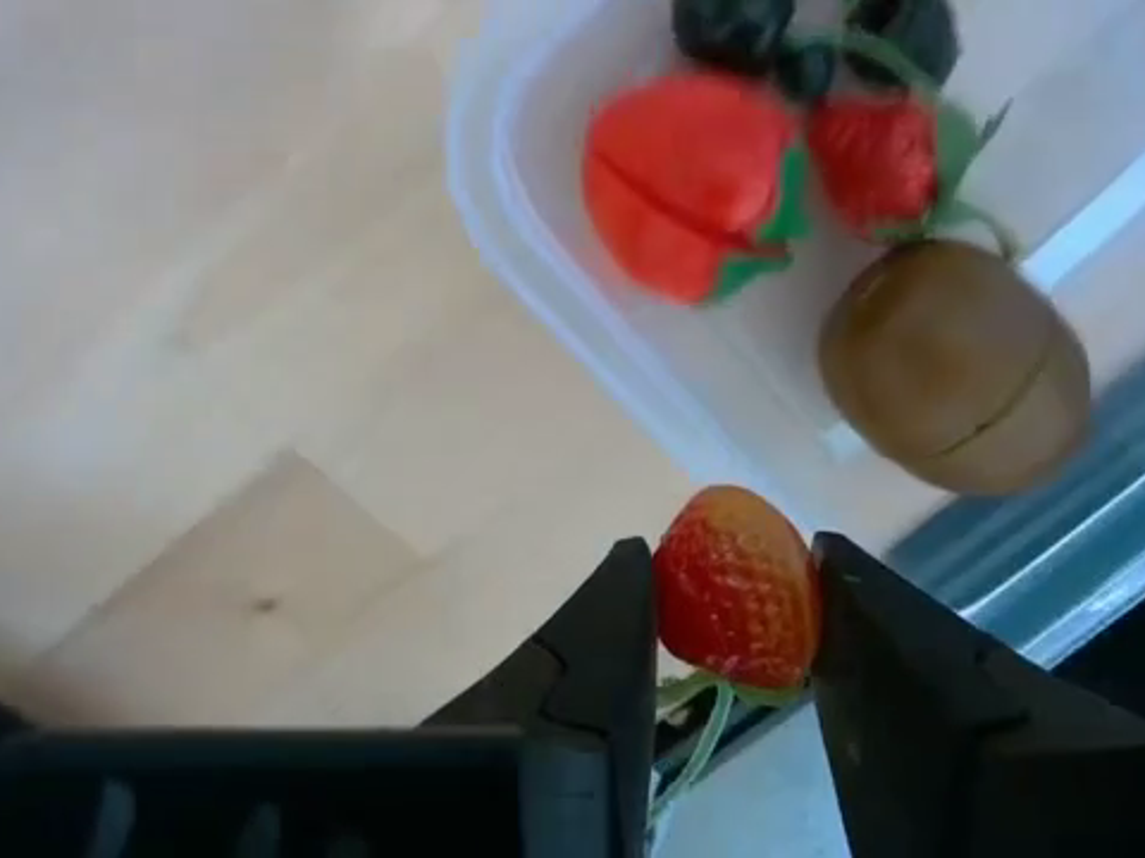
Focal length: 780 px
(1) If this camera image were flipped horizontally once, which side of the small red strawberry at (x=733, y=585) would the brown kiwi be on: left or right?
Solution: Left.
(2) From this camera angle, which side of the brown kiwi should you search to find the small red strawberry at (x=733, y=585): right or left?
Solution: Left.
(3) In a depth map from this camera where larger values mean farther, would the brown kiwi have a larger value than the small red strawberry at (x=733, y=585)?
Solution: Yes.
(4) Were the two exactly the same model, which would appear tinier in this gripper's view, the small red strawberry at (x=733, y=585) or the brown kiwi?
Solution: The brown kiwi.
